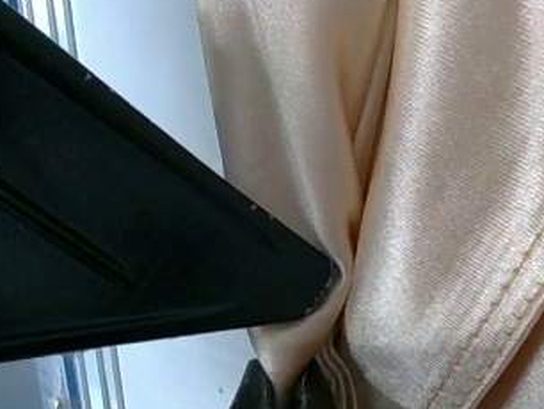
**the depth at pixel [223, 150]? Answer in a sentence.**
Seen from the camera, pixel [223, 150] lies at a depth of 150 millimetres.

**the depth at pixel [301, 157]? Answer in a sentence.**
Seen from the camera, pixel [301, 157] lies at a depth of 139 millimetres.

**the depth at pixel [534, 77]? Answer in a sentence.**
Seen from the camera, pixel [534, 77] lies at a depth of 104 millimetres.

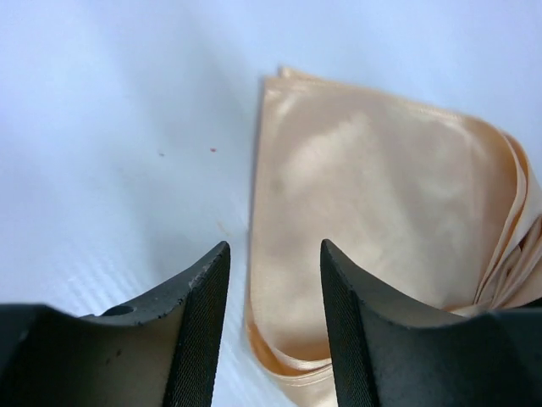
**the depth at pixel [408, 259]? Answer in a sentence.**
Seen from the camera, pixel [408, 259] lies at a depth of 238 millimetres.

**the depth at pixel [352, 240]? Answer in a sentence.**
Seen from the camera, pixel [352, 240] lies at a depth of 222 millimetres.

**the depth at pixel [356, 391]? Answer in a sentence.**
Seen from the camera, pixel [356, 391] lies at a depth of 84 millimetres.

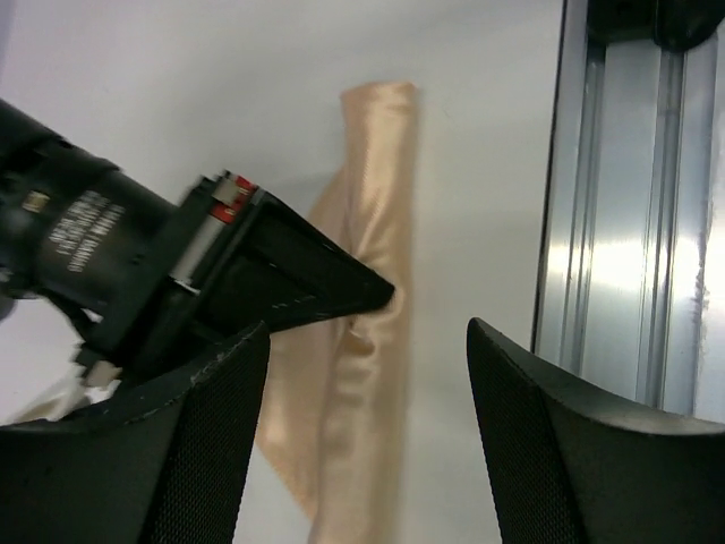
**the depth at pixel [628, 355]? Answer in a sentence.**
Seen from the camera, pixel [628, 355] lies at a depth of 182 millimetres.

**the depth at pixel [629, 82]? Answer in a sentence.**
Seen from the camera, pixel [629, 82] lies at a depth of 197 millimetres.

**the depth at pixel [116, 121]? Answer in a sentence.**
Seen from the camera, pixel [116, 121] lies at a depth of 414 millimetres.

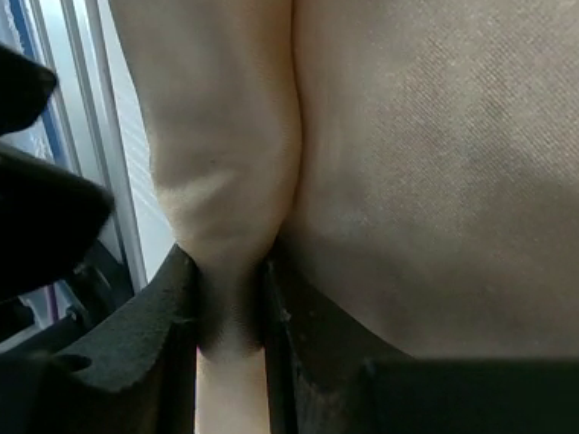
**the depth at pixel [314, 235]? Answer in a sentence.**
Seen from the camera, pixel [314, 235] lies at a depth of 124 millimetres.

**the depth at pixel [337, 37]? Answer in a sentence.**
Seen from the camera, pixel [337, 37] lies at a depth of 95 millimetres.

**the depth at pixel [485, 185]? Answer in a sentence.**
Seen from the camera, pixel [485, 185] lies at a depth of 86 millimetres.

